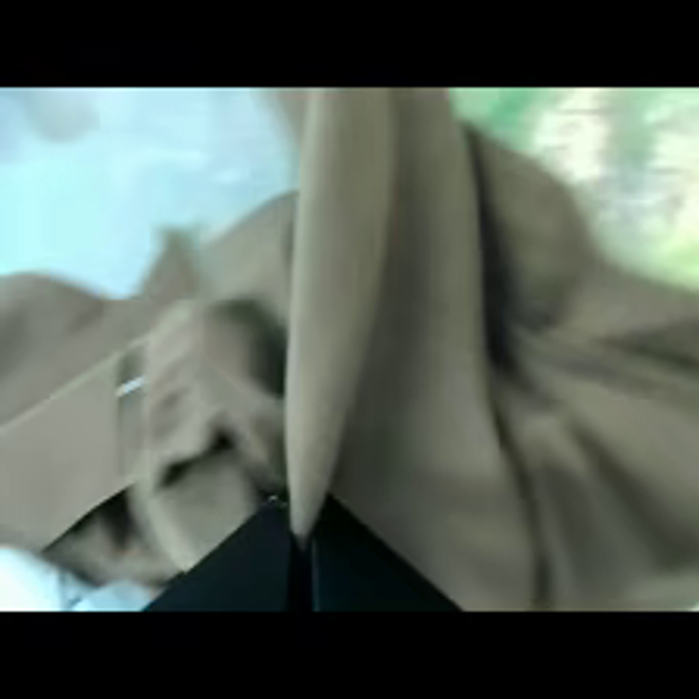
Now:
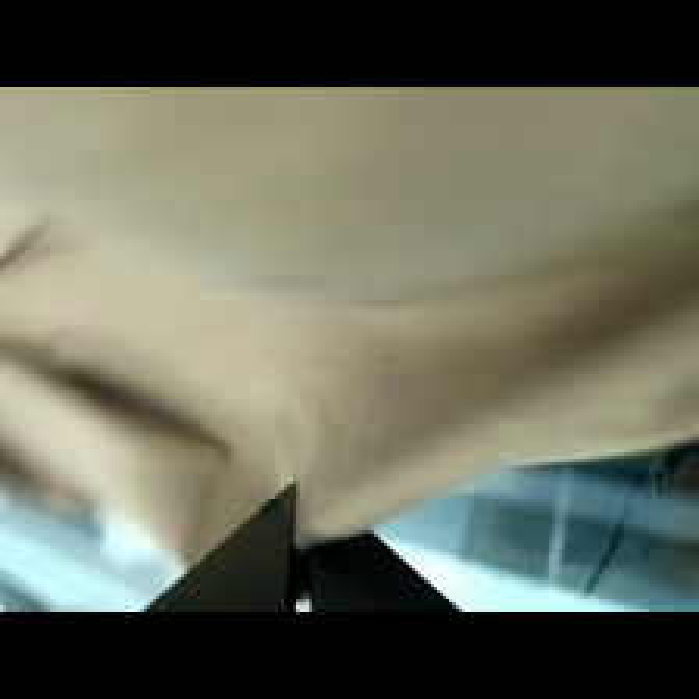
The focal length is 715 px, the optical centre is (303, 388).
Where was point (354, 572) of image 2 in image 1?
on the gripper
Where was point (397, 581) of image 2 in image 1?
on the gripper
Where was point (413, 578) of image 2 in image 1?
on the gripper
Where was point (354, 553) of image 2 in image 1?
on the gripper
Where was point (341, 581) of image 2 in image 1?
on the gripper
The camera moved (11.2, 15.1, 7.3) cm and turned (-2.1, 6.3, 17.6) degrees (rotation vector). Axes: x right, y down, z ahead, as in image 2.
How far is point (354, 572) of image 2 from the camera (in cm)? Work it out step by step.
Same point in image 1: it moves with the camera, so can't triangulate
Depth by eye ≈ 14.0 cm
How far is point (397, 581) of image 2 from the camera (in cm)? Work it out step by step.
Same point in image 1: it moves with the camera, so can't triangulate
Depth by eye ≈ 13.5 cm
